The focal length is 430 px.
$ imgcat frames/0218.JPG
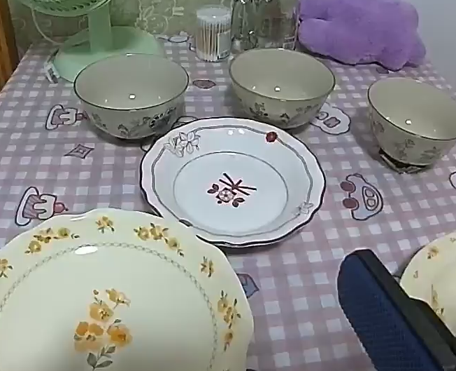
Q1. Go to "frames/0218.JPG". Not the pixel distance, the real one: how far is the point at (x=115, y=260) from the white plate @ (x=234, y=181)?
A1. ~6.1 inches

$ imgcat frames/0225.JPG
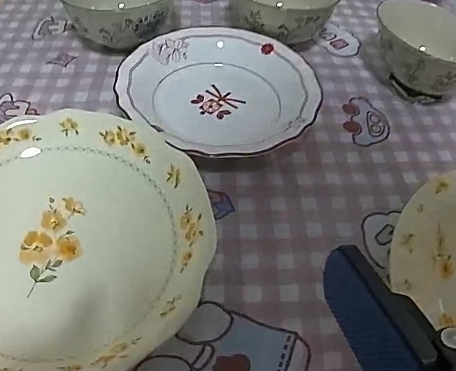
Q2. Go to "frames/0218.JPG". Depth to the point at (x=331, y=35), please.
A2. ~25.2 inches

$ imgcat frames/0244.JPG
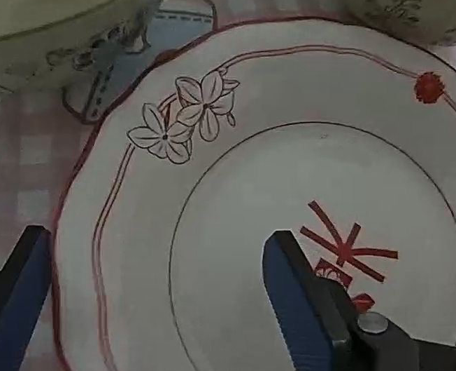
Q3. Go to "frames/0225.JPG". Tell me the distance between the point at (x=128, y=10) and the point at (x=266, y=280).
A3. ~10.4 inches

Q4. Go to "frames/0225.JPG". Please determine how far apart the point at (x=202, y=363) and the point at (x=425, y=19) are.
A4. ~16.1 inches

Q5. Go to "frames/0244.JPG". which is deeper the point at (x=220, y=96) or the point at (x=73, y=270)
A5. the point at (x=220, y=96)

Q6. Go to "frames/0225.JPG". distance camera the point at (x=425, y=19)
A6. ~16.6 inches

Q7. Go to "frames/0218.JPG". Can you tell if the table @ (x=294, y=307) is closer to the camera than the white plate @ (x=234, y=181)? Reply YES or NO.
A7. YES

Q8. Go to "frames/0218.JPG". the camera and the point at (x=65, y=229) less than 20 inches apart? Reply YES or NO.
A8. YES

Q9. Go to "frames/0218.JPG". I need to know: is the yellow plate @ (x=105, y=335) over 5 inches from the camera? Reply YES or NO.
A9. YES

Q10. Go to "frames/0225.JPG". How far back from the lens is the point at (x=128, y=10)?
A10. ~14.3 inches

